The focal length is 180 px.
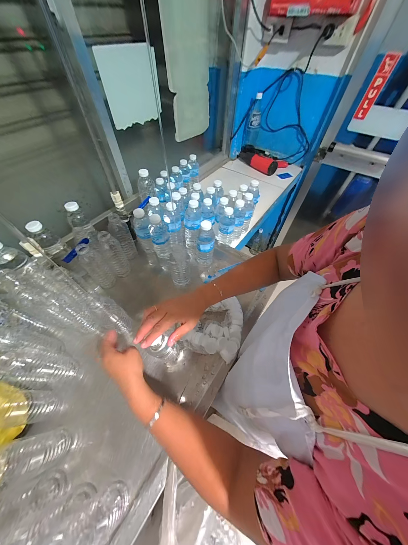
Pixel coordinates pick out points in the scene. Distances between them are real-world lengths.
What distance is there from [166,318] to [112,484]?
1.123 feet

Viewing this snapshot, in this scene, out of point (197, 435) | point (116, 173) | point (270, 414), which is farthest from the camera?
point (116, 173)

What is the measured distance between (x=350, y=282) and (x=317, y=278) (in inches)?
2.02

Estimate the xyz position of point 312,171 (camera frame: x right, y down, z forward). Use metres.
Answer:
(0.652, -0.606, 1.077)

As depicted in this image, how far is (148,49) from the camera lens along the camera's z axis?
0.511 metres

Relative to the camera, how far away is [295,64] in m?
0.835

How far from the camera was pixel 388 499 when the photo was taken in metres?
0.120

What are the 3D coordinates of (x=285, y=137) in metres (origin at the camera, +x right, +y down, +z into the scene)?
(0.490, -0.805, 1.072)

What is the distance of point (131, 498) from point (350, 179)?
246.9cm

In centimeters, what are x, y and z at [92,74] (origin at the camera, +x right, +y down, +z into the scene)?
(-30.2, -53.3, 48.3)

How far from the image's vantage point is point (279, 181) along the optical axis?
1040 millimetres

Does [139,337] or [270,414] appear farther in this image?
[139,337]

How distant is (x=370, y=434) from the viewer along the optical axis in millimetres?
139

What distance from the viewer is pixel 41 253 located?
44.7cm

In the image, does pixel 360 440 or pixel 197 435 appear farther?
pixel 197 435

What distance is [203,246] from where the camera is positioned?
55.0 centimetres

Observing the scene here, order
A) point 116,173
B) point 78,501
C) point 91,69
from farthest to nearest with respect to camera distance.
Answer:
point 116,173 > point 91,69 > point 78,501

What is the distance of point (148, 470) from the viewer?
1.177ft

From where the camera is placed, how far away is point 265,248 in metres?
1.755

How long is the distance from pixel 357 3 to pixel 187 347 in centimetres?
130.6

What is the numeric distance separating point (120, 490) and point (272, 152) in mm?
1544

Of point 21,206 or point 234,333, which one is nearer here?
point 234,333

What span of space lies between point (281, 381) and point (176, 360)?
1.045 feet
